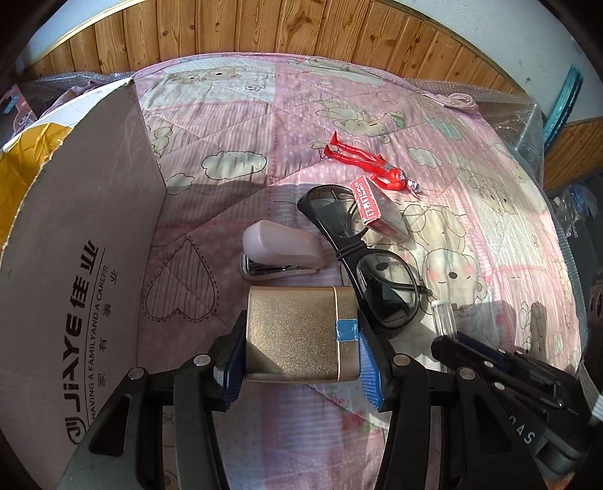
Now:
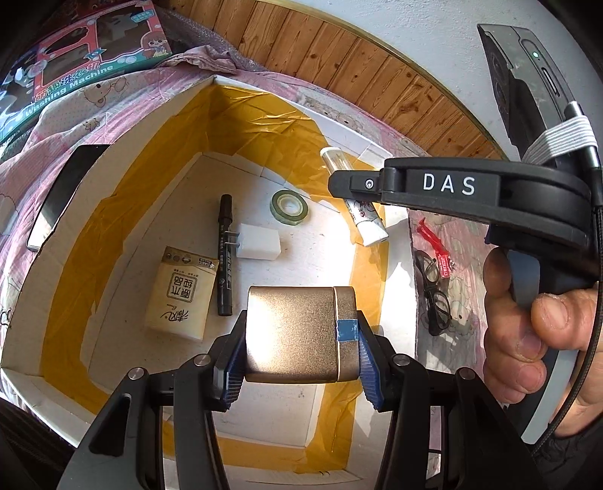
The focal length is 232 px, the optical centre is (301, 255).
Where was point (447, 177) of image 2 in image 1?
moved
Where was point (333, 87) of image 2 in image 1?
[201, 48]
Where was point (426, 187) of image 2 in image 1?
moved
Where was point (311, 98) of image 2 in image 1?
[176, 72]
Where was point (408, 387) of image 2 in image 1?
on the gripper
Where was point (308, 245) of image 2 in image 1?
hidden
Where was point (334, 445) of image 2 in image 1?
out of view
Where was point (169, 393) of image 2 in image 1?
on the gripper
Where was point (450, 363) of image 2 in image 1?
hidden
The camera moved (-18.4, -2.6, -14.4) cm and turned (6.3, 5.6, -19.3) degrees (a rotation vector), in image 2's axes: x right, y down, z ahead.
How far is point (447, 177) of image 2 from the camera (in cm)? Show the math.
Match in image 1: it moved, so can't triangulate
Depth by eye ~ 6.0 cm
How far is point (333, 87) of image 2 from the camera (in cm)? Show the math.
Match in image 1: (201, 48)
Lens distortion: too large to triangulate
Depth by eye ~ 50.5 cm
